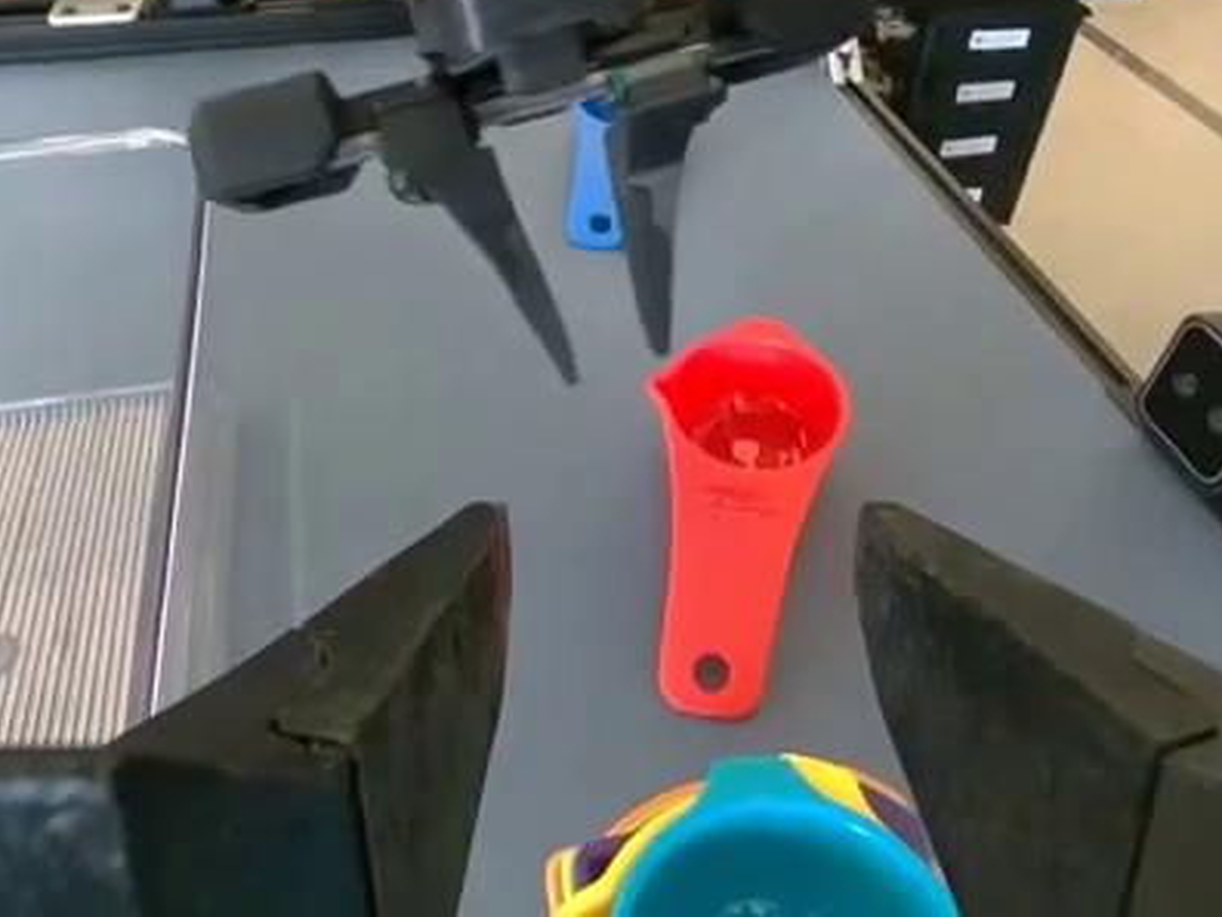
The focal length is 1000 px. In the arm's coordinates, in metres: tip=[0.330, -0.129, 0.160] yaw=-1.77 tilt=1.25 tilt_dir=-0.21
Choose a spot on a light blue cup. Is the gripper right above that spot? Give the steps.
Light blue cup: pixel (773, 850)
Spot straight below the gripper: below the picture
Error right in the picture ~ 0.027 m
Error up in the picture ~ 0.015 m
Picture right, in the arm's axes = (cos(yaw), sin(yaw)) = (cos(-1.77), sin(-1.77)) = (-0.198, -0.980)
Picture up, in the arm's axes = (-sin(yaw), cos(yaw)) = (0.980, -0.198)
Move = error right * picture right + error up * picture up = 0.027 * (-0.198, -0.980) + 0.015 * (0.980, -0.198) = (0.009, -0.029) m
New position = tip + move = (0.330, -0.129) + (0.009, -0.029) = (0.339, -0.158) m
Distance to move = sqrt(0.009**2 + (-0.029)**2) = 0.030 m
Lined up (within 0.02 m)? 0.030 >= 0.02, so no
